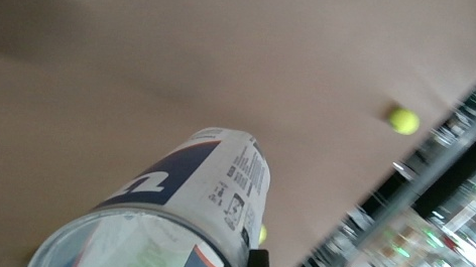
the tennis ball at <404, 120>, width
around 0.07 m
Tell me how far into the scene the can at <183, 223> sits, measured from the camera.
around 0.13 m
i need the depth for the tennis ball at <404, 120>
around 1.00 m
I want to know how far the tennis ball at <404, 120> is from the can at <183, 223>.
around 0.95 m
